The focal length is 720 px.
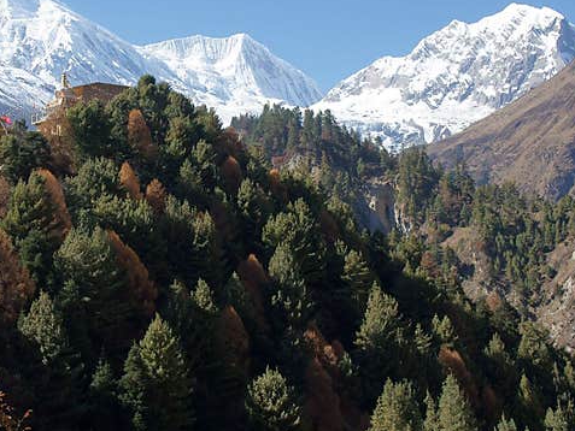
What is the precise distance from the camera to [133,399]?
3394cm

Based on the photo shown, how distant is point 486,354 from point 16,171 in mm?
39700

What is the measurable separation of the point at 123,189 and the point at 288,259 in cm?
1280

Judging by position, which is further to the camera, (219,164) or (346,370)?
(219,164)

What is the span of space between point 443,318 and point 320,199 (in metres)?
17.9

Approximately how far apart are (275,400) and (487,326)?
122 ft

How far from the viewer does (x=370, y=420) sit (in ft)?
145

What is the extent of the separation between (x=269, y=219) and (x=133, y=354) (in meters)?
24.2

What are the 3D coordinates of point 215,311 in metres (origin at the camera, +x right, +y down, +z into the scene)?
(-4.25, 5.59, 42.09)

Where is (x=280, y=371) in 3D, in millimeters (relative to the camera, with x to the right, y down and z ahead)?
(-488, 9605, 44769)

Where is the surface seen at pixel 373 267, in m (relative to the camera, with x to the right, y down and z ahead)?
(7.46, 4.63, 65.02)

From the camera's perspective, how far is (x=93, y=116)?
54510mm

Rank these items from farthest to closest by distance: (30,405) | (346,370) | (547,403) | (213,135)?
(213,135), (547,403), (346,370), (30,405)

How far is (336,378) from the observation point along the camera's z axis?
4727 centimetres

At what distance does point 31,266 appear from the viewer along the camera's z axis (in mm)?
36405

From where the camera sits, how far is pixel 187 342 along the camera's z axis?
129ft

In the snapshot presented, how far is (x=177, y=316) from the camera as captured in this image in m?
39.5

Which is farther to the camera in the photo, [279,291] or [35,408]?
[279,291]

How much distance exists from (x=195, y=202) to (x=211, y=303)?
629 inches

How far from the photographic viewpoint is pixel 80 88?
73368mm

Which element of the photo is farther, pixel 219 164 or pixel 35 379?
pixel 219 164

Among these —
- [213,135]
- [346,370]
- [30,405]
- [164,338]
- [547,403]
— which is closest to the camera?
[30,405]

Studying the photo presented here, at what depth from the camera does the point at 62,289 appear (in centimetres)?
3550
